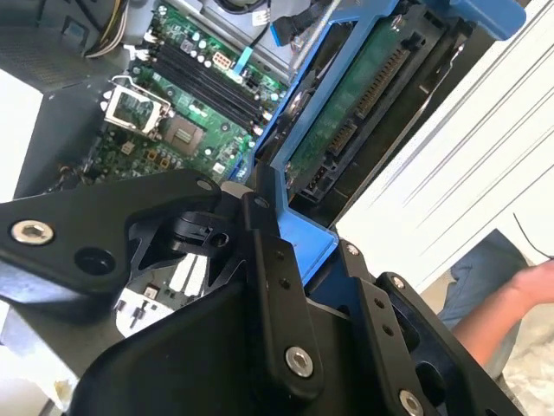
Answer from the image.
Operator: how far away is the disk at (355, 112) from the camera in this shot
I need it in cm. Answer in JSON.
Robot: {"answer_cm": 13.4}
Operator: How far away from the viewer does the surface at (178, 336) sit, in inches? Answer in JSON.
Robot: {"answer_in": 2.5}
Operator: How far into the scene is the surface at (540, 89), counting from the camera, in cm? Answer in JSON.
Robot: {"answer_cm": 40.4}
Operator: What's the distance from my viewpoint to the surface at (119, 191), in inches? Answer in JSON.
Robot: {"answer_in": 3.4}
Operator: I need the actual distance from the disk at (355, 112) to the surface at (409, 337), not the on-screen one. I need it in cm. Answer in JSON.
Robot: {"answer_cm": 8.4}
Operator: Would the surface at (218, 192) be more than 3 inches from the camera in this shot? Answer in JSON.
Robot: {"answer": true}
